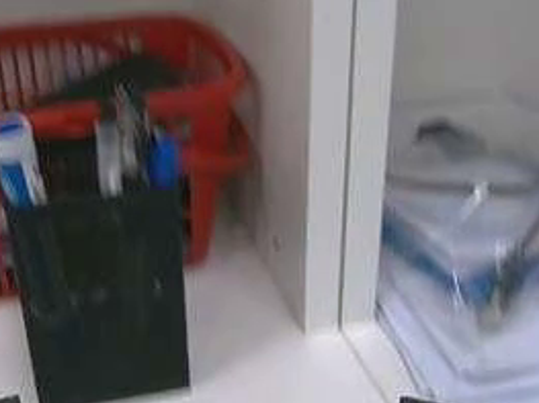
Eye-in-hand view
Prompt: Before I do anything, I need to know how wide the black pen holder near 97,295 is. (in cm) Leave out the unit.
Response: 6.9

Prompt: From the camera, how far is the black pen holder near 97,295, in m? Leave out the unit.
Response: 0.345

